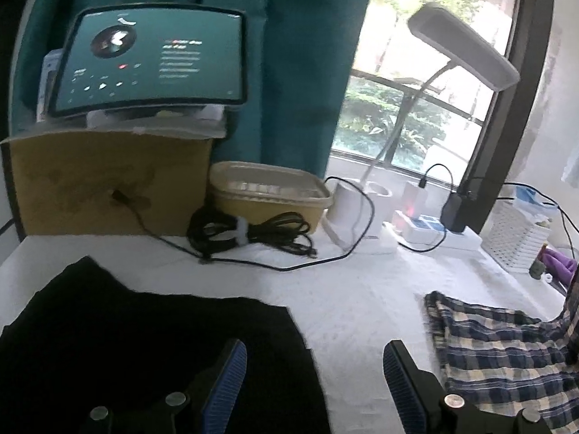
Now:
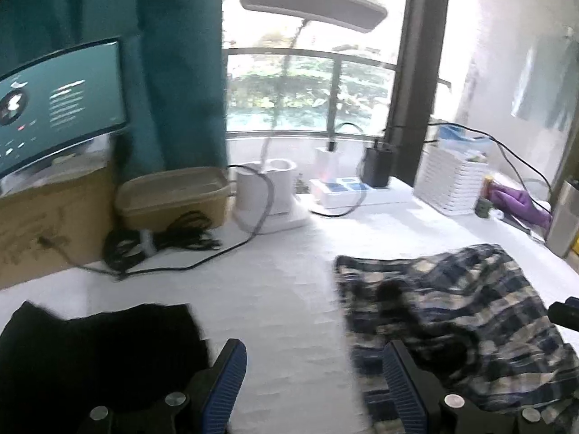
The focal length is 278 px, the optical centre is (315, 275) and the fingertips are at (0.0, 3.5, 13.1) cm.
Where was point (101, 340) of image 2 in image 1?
[178, 325]
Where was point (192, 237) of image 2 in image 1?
[287, 238]
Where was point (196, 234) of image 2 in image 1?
[291, 237]
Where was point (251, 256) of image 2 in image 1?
[345, 272]
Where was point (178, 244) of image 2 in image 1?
[270, 242]
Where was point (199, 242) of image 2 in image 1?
[294, 246]
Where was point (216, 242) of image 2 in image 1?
[313, 250]
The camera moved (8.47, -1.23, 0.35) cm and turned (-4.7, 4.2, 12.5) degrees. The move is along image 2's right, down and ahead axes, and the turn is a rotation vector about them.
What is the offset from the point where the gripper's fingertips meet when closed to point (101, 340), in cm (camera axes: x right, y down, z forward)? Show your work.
In image 1: (178, 325)
Lens distortion: too large to triangulate
Estimated depth: about 18.4 cm
Right of the camera: about -18.7 cm
Down from the camera: about 5.7 cm
From the fingertips = (right, down, depth) - fingertips = (-18.7, 5.7, 18.4) - (0.0, 3.5, 13.1) = (-18.7, 2.2, 5.3) cm
Between the fingers? no
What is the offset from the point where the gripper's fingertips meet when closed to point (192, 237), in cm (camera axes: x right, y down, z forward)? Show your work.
In image 1: (287, 238)
Lens distortion: too large to triangulate
Estimated depth: about 32.2 cm
Right of the camera: about -15.4 cm
Down from the camera: about -4.8 cm
From the fingertips = (right, down, depth) - fingertips = (-15.4, -4.8, 32.2) - (0.0, 3.5, 13.1) = (-15.4, -8.3, 19.1) cm
Between the fingers? no
